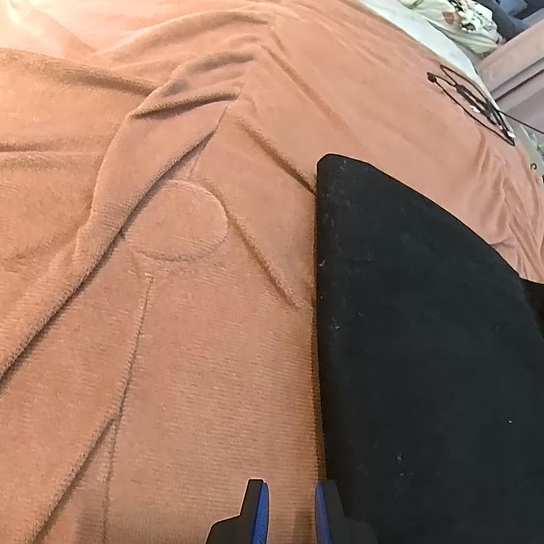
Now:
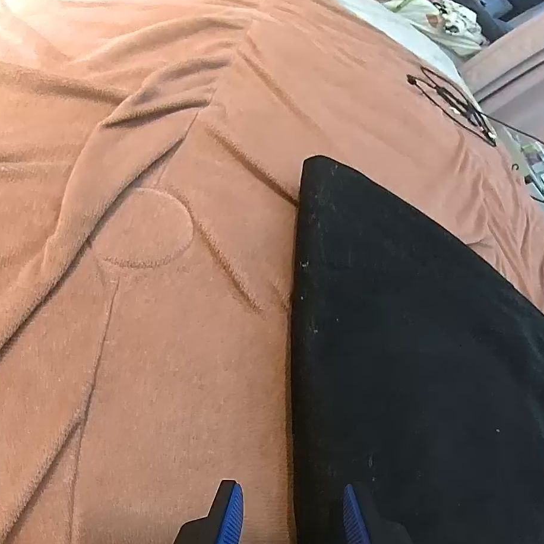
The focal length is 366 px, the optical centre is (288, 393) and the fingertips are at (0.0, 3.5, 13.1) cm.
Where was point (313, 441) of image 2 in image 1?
[343, 441]
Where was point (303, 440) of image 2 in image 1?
[332, 440]
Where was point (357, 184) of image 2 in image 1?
[372, 183]
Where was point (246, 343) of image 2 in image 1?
[284, 341]
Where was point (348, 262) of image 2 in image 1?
[366, 261]
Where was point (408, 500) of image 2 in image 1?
[429, 498]
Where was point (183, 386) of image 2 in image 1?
[222, 384]
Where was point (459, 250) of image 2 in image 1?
[478, 250]
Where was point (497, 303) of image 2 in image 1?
[514, 302]
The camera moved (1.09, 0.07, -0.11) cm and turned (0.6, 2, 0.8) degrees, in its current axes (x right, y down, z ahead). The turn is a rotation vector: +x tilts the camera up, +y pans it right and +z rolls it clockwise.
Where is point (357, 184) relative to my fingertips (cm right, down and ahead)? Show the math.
Same point in image 1: (372, 183)
Lens distortion: too large to triangulate
Depth by eye ~ 20.8 cm
Right of the camera ~ 4.5 cm
Down from the camera ~ -13.6 cm
From the fingertips = (right, down, depth) - fingertips = (4.5, -13.6, 20.8) - (0.0, 3.5, 13.1) = (4.5, -17.1, 7.7) cm
Between the fingers? no
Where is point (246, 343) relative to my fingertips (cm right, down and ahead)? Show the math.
Same point in image 1: (284, 341)
Lens distortion: small
Without the rotation = (284, 341) rotated by (-0.6, -2, -0.8) degrees = (271, 345)
Disparity in x = 271 - 246 = 25 px
Pixels from centre = 271 - 288 = -17 px
Depth = (focal length * move right - pixels from centre * move ahead) / disparity = (366 * 1.09 - (-17) * (-0.11)) / 25 = (398.94 - 1.87) / 25 = 397.07 / 25 = 15.9 cm
Right of the camera = (x - centre x) * depth / focal length = (246 - 288) * 15.9 / 366 = -1.8 cm
Down from the camera = (y - centre y) * depth / focal length = (343 - 393) * 15.9 / 366 = -2.2 cm
From the fingertips = (right, down, depth) - fingertips = (-1.8, -2.2, 15.9) - (0.0, 3.5, 13.1) = (-1.8, -5.7, 2.8) cm
Between the fingers? no
